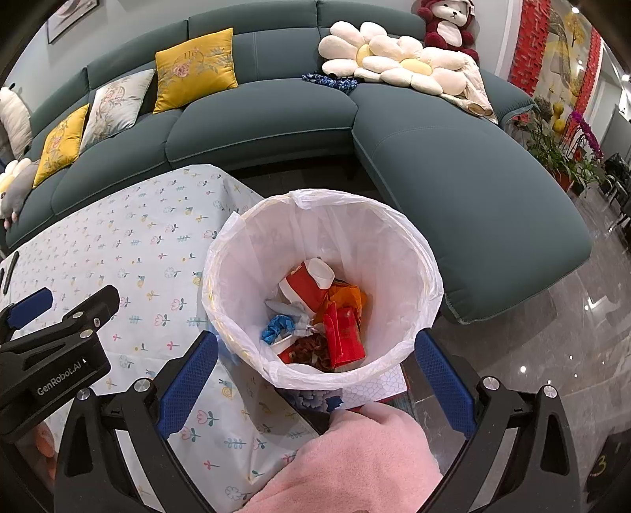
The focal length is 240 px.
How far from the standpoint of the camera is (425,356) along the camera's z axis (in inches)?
3.78

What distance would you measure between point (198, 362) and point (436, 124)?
0.81 metres

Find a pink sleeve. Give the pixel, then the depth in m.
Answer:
(355, 466), 0.139 m

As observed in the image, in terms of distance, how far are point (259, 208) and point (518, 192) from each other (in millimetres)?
621

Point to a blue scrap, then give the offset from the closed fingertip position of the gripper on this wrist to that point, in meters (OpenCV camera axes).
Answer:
(278, 326), offset (-0.065, 0.065, 0.267)

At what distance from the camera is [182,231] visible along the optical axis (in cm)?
31.9

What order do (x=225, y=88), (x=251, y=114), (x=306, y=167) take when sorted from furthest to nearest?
1. (x=306, y=167)
2. (x=225, y=88)
3. (x=251, y=114)

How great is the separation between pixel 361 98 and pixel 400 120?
0.24m

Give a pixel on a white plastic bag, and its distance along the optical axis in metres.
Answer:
(394, 253), 0.314 metres

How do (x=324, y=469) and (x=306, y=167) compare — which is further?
(x=306, y=167)

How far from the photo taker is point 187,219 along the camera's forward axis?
33.2 centimetres

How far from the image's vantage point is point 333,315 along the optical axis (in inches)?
14.20

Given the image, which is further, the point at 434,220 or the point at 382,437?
the point at 434,220

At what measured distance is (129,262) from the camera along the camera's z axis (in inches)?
11.37

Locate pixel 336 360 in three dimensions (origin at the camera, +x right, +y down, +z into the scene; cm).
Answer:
(2.8, 13.9, 33.8)

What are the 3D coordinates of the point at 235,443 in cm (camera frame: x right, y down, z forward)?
(-7.7, 16.8, 17.5)

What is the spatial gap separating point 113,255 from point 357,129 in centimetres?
78.0

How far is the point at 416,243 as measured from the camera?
275 mm

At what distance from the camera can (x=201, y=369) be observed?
0.279ft

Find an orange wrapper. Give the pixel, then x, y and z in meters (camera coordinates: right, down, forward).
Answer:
(347, 296), at (0.050, 0.051, 0.392)

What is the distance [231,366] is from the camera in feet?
0.74
